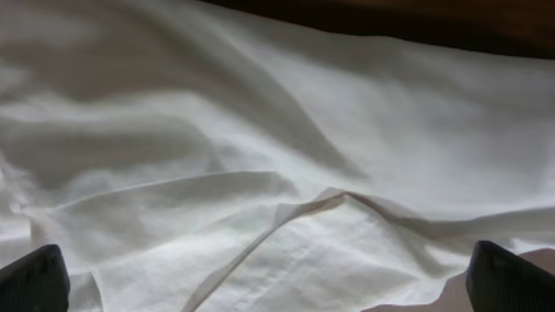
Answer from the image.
State the distance between the gripper fingertips and the white fabric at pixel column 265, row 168. -> 66 mm
